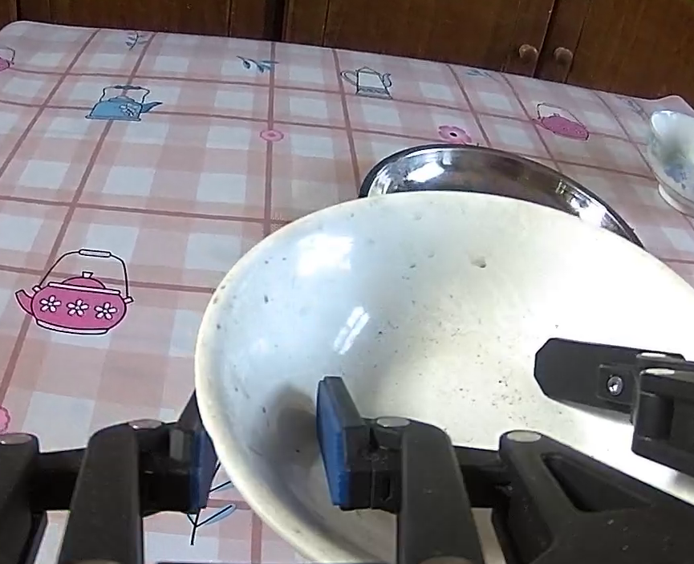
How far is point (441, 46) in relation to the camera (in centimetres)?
79.0

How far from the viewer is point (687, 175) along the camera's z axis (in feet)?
1.54

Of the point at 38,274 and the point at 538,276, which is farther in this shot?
the point at 38,274

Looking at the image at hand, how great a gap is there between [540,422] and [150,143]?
0.37 meters

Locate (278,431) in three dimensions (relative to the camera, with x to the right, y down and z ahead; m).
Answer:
(-0.017, 0.038, 0.149)

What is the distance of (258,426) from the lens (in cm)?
13.9

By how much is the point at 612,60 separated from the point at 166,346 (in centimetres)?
80.1

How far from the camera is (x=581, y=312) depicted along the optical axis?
188 mm

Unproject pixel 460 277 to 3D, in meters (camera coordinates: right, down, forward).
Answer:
(0.038, -0.001, 0.199)

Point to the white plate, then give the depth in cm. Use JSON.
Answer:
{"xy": [446, 347], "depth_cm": 19.5}

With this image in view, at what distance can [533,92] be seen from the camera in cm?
64.1

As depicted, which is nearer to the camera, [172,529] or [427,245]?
[427,245]

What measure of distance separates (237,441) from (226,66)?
1.679ft

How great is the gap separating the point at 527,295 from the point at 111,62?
49.7 centimetres

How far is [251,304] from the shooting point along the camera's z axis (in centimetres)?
15.7

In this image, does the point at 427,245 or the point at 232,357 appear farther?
the point at 427,245

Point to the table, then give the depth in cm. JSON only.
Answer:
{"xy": [85, 195], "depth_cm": 38.2}

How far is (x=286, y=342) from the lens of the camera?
0.17 meters

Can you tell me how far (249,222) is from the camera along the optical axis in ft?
1.29
